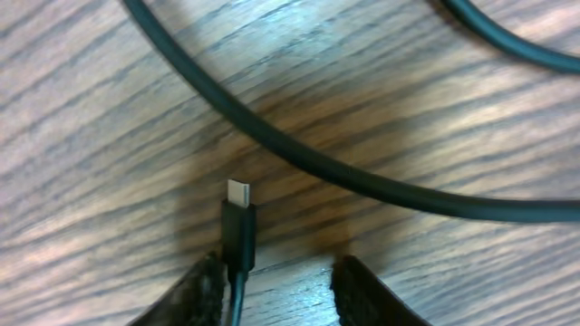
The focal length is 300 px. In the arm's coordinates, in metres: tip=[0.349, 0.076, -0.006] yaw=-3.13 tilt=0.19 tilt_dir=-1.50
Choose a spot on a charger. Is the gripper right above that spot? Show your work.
Charger: at (239, 222)
Where the gripper would land: (286, 264)
Offset right in the image: about -0.014 m
Offset up in the image: about 0.017 m
Image right, in the arm's axes = (cos(yaw), sin(yaw)) = (cos(-3.13), sin(-3.13)) = (-1.000, -0.012)
Image up, in the arm's axes = (-sin(yaw), cos(yaw)) = (0.012, -1.000)
Move = offset right * image right + offset up * image up = -0.014 * (-1.000, -0.012) + 0.017 * (0.012, -1.000) = (0.014, -0.017) m
Goal = tip + move = (0.349, 0.076) + (0.014, -0.017) = (0.363, 0.059) m
Length of the move = sqrt(0.014^2 + (-0.017)^2) = 0.022 m
Lined up (within 0.02 m)? 0.022 >= 0.02, so no
